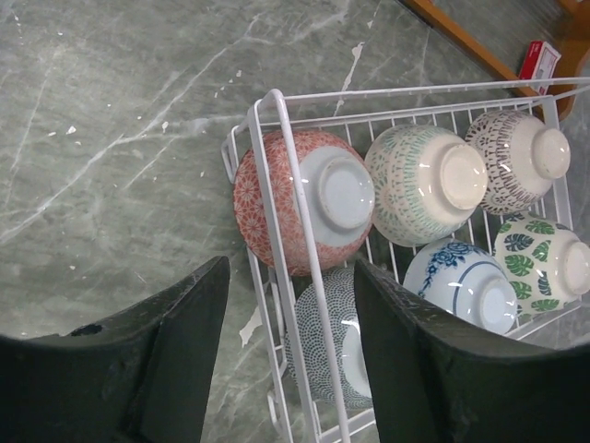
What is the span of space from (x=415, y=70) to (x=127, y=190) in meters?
0.332

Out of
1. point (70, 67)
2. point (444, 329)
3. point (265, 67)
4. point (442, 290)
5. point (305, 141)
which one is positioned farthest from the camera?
point (265, 67)

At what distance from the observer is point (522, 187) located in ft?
1.139

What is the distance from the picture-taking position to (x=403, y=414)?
0.096 metres

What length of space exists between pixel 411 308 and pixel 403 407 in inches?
1.02

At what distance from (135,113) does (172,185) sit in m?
0.063

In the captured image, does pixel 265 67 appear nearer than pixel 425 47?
Yes

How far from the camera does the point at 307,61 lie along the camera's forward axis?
1.152 ft

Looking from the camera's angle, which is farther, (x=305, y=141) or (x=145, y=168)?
(x=145, y=168)

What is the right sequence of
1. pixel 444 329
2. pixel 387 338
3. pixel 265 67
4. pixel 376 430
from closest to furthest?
pixel 444 329 → pixel 387 338 → pixel 265 67 → pixel 376 430

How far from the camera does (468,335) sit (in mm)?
78

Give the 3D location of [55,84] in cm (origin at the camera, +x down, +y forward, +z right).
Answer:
(-10.3, 26.3, -17.6)

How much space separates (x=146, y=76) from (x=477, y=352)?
30.6cm

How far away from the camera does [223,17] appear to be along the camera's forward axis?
31.7cm

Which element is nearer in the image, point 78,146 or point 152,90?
point 78,146

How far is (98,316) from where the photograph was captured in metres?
0.271

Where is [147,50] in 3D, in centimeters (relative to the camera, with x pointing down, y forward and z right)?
(-14.1, 29.0, -11.9)

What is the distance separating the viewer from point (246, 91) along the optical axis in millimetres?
325

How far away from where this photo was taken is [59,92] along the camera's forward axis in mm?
264

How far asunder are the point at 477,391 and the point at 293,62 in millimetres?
339

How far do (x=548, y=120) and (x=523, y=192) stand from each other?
5.99 inches

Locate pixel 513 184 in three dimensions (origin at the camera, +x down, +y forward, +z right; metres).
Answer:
(-0.039, 0.347, 0.212)

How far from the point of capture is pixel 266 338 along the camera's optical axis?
1.068 ft
